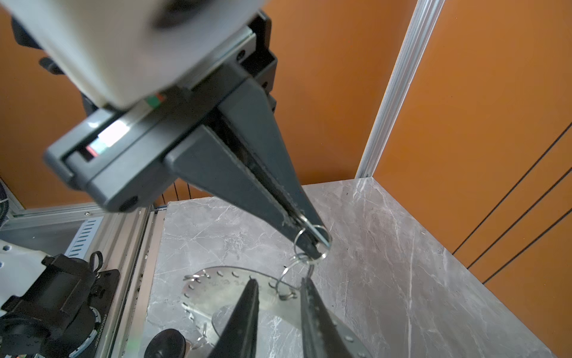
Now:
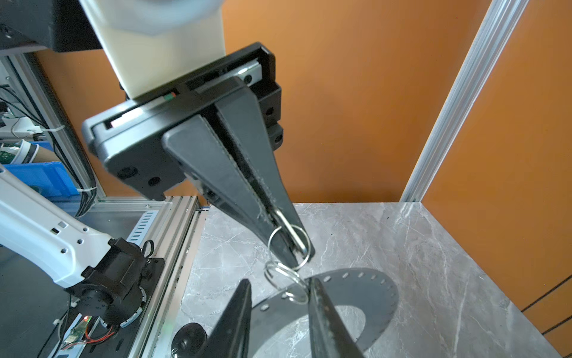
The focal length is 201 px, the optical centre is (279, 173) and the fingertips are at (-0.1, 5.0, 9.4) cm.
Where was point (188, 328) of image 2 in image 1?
[160, 337]
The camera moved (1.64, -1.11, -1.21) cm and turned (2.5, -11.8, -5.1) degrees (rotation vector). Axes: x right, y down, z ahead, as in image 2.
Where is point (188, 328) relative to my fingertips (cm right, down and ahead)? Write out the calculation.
In image 1: (160, 337)
Lens distortion: small
With the camera's turn undone = (160, 337) rotated by (-2.5, 11.8, 5.1) degrees = (195, 326)
Disparity in x = 195 − 188 = 7 px, too small to triangulate
Estimated depth ≈ 27.3 cm
Right of the camera ≈ -12.4 cm
Down from the camera ≈ 19.8 cm
Offset = (right, down, depth) − fingertips = (-12.4, 19.8, 27.3) − (-0.1, 5.0, 9.4) = (-12.3, 14.8, 17.9) cm
Between the fingers? no
